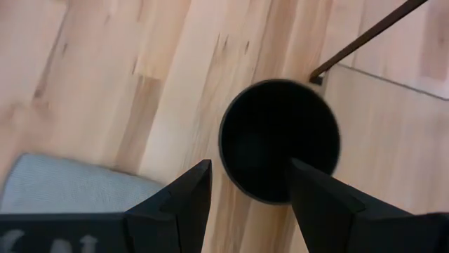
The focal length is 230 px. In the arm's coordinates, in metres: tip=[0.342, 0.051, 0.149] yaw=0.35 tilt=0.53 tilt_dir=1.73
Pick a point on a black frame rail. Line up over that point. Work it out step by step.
Black frame rail: at (379, 28)
Going straight down, the gripper lands at: (221, 168)
Offset right in the image ≈ 0.107 m
Offset up in the image ≈ 0.101 m
Image right, in the arm's axes = (cos(yaw), sin(yaw)) = (cos(0.35), sin(0.35)) = (0.939, 0.343)
Image up, in the arm's axes = (-sin(yaw), cos(yaw)) = (-0.343, 0.939)
Move = offset right · image right + offset up · image up = 0.107 · (0.939, 0.343) + 0.101 · (-0.343, 0.939) = (0.066, 0.132) m
Goal = tip + move = (0.342, 0.051) + (0.066, 0.132) = (0.408, 0.183) m
Length of the move = √(0.066² + 0.132²) = 0.148 m
Lined up before moving (within 0.02 m)? 0.148 ≥ 0.02, so no
